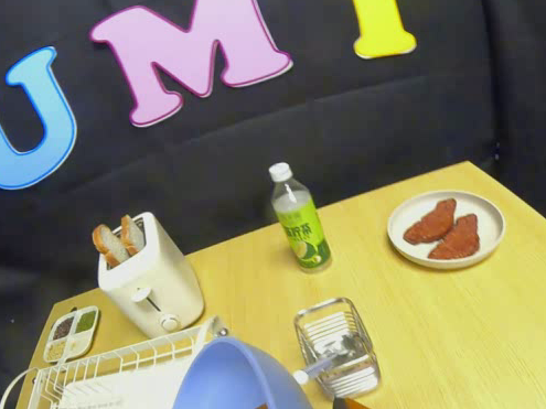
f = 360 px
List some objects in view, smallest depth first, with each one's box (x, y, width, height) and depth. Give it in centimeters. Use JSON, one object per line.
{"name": "white toaster", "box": [98, 212, 106, 126], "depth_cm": 52.3}
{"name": "green plastic bottle", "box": [269, 162, 63, 111], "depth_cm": 53.0}
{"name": "bread slice", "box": [92, 224, 38, 45], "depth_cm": 53.1}
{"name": "brown fried chicken", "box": [428, 214, 52, 46], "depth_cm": 55.8}
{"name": "white plate", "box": [387, 191, 118, 79], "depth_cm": 58.0}
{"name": "brown fried chicken", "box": [403, 198, 54, 47], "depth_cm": 61.1}

